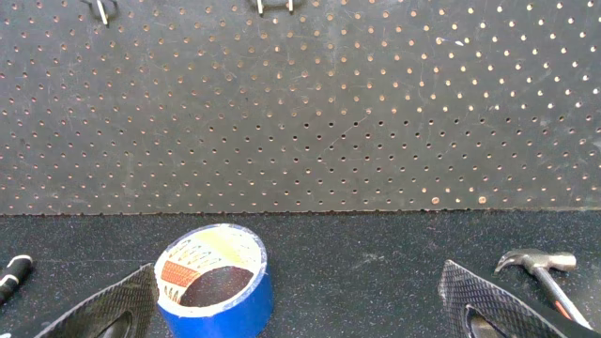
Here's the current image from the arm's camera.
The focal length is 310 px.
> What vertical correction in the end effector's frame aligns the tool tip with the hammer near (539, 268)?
0.122 m down
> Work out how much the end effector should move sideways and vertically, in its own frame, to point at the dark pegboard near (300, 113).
0.002 m to the left, 0.024 m down
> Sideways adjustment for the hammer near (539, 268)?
0.203 m to the right
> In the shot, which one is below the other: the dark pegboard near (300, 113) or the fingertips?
the fingertips
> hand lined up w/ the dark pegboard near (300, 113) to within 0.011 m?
no
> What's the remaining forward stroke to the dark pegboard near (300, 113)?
approx. 0.237 m
